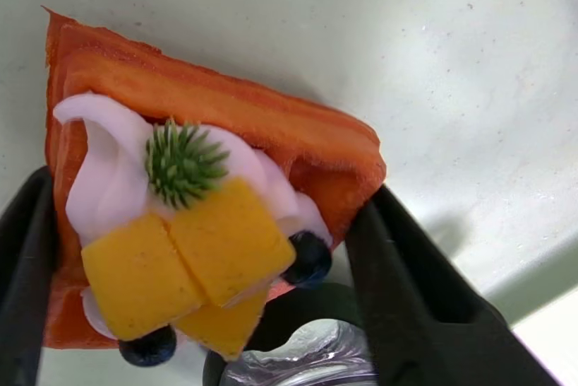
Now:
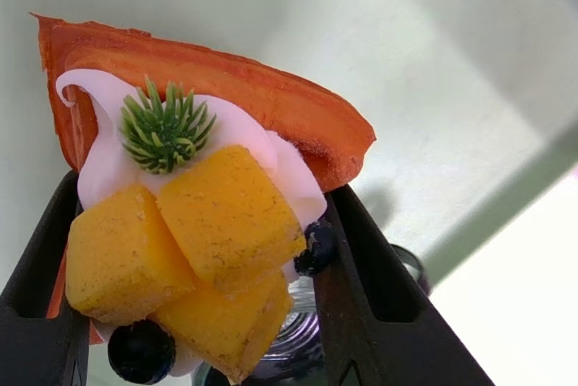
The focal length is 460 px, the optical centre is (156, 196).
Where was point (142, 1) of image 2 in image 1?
out of view
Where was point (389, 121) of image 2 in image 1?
[482, 138]
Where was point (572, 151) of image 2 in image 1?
out of view
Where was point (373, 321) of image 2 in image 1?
on the gripper
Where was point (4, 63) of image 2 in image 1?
out of view
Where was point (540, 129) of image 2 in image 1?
out of view
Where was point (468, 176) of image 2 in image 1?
[564, 207]
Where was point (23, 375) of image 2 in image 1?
on the gripper
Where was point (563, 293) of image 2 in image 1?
out of view
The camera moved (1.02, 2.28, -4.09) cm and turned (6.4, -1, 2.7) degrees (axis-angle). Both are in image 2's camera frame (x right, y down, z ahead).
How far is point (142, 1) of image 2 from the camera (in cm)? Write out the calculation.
Match in image 1: out of view, so can't triangulate
Estimated depth: about 15.6 cm
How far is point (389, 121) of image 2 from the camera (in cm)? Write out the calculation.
Match in image 1: (482, 138)
Lens distortion: small
Corrected for the turn = (482, 138) rotated by (-6.4, 1, -2.7) degrees = (489, 174)
Shift in x = 489 - 389 = 100 px
Pixels from centre = 489 - 156 = 333 px
Depth = (focal length * move right - pixels from centre * move ahead) / shift = (460 * 1.02 - 333 * (-4.09)) / 100 = (469.2 - (-1361.97)) / 100 = 1831.17 / 100 = 18.3 cm
